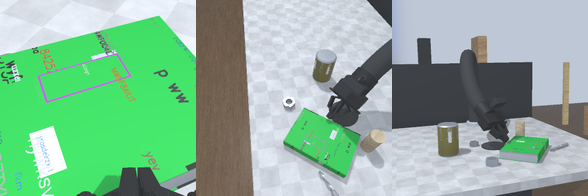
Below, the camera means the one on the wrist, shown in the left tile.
(1) Is the book near (82, 126) more than 40 cm from where the picture was taken?
Solution: no
(2) For this image, determine the depth of the surface at (106, 181). Give it in centimeters.
Solution: I'd say 13.3 cm.
(3) is the surface at (143, 24) behind the surface at (70, 148) depth-wise
Solution: yes
